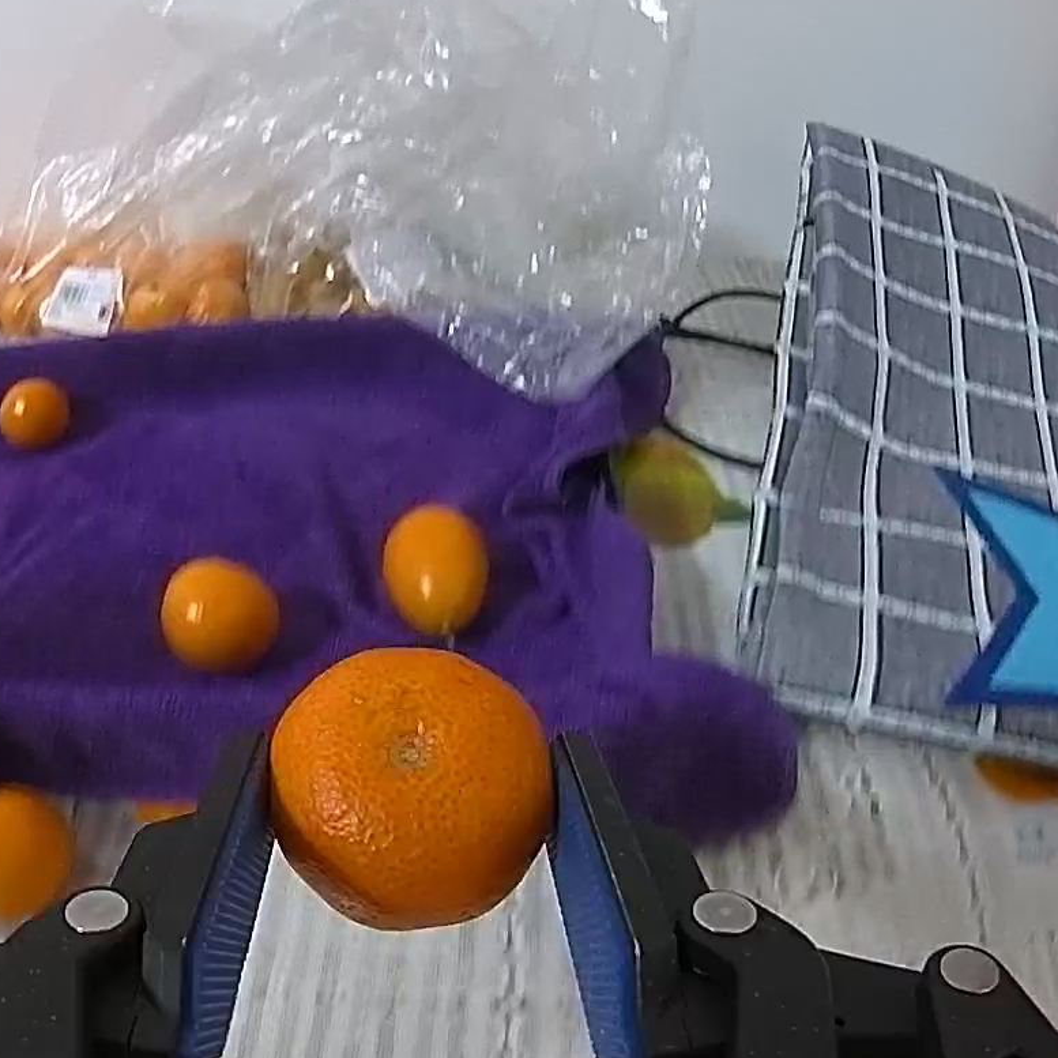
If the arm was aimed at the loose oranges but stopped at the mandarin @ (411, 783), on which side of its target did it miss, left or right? Right
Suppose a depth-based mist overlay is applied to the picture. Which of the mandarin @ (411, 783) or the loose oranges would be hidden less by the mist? The mandarin
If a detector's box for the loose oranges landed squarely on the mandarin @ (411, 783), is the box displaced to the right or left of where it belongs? Right
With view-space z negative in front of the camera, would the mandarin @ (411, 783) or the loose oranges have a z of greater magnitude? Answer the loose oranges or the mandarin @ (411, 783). The loose oranges
